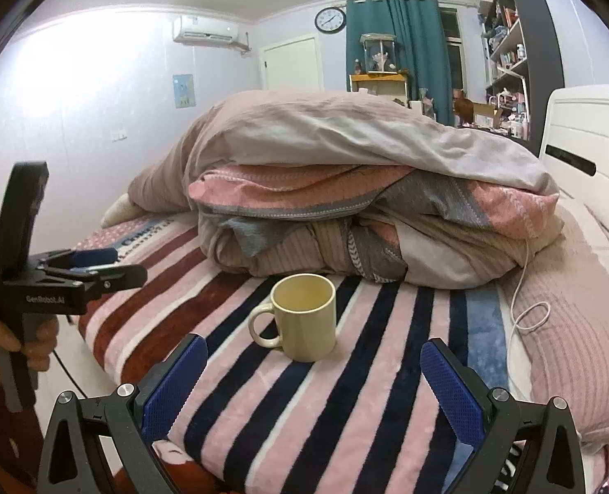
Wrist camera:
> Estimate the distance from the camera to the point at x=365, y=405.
approx. 0.245 m
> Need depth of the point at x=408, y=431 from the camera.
approx. 0.206 m
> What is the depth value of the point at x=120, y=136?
approx. 1.499 m
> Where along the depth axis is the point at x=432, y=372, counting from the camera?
approx. 0.087 m
